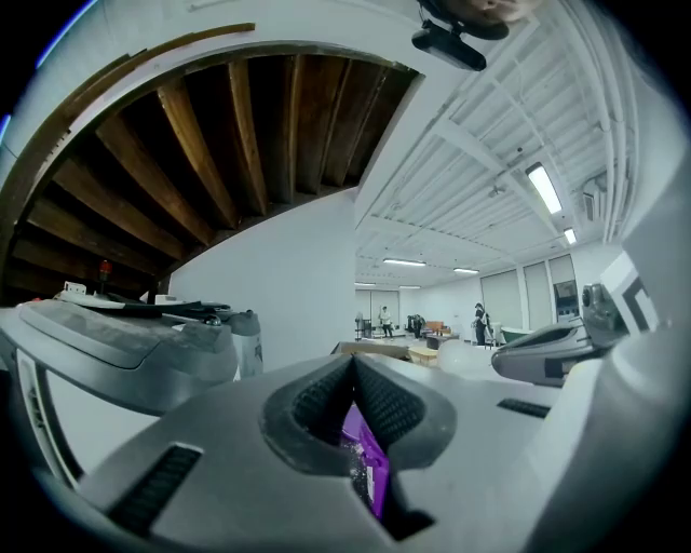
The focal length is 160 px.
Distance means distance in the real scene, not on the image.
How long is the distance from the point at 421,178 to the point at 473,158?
2.021 feet

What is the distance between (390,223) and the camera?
8.467ft

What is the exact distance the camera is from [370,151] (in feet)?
4.243

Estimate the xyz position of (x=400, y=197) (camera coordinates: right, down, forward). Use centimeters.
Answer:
(66.3, -102.2, 199.1)

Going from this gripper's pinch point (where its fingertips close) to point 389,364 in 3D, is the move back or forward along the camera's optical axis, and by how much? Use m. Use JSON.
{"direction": "back", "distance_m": 0.019}

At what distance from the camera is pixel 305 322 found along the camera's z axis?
1387 millimetres

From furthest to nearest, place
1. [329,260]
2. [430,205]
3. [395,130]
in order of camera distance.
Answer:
[430,205]
[329,260]
[395,130]

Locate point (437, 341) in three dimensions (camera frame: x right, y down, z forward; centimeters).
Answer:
(225.3, 173.5, 371.6)

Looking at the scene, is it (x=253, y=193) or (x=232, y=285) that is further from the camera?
(x=232, y=285)

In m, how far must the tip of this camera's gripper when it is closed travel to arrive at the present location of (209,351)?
0.306

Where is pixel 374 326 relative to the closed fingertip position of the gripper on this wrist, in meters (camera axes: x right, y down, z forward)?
(0.744, 1.572, 4.775)

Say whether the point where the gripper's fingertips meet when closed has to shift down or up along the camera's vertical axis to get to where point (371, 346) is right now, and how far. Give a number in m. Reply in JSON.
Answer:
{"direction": "down", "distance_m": 0.421}

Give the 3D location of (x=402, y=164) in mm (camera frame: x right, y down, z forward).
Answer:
(454, -953, 1227)

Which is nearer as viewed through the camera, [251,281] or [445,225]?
[251,281]

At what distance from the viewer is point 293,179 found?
112.9cm

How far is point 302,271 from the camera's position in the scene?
143.0 centimetres

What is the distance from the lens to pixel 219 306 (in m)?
0.776

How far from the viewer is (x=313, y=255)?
1.488 meters

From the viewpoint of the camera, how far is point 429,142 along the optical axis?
46.34 inches

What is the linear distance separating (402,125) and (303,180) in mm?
904

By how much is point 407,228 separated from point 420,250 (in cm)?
109.5

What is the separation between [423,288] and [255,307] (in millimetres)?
5178

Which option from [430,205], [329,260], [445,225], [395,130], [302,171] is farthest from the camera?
[445,225]

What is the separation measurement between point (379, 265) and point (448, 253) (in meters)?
1.725

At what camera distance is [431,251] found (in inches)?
140.34

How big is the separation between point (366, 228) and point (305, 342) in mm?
1975
